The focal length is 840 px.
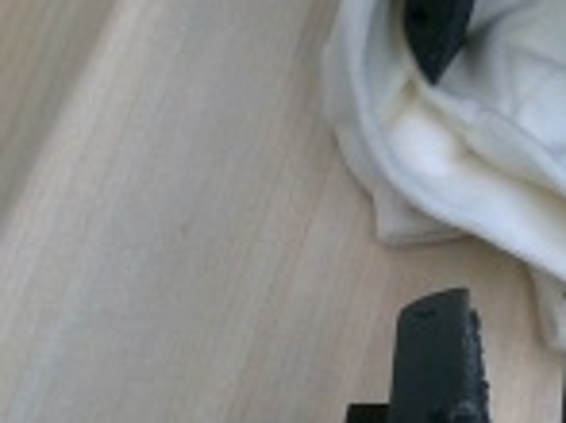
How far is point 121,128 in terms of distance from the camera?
0.585ft

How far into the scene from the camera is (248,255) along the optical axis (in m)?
0.17

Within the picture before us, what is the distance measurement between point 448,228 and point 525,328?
2.4cm

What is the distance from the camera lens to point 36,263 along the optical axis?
16.8cm

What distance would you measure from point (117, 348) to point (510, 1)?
9.6 cm

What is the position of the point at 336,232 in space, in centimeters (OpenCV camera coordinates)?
(1.1, 0.4, 16.5)

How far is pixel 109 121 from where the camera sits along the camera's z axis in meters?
0.18

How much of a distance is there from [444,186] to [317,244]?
0.132ft

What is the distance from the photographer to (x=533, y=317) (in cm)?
15.5

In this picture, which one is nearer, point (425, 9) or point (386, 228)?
point (425, 9)

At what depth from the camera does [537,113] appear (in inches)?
5.38

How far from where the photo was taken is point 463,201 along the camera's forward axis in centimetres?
12.7

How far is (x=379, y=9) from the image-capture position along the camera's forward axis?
13.7 centimetres

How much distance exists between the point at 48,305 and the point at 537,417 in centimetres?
9.3

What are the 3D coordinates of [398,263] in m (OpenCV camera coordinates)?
(0.023, 0.010, 0.162)

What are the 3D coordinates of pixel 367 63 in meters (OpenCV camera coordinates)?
(0.014, -0.024, 0.138)

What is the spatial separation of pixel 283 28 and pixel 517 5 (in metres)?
0.05

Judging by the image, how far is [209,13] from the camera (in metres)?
0.19

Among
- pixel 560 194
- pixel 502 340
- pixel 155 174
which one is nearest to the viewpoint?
pixel 560 194

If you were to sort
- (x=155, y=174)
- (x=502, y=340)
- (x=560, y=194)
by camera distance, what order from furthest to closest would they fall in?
(x=155, y=174)
(x=502, y=340)
(x=560, y=194)

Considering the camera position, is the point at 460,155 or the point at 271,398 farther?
the point at 271,398

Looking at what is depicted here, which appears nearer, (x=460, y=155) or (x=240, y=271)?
(x=460, y=155)
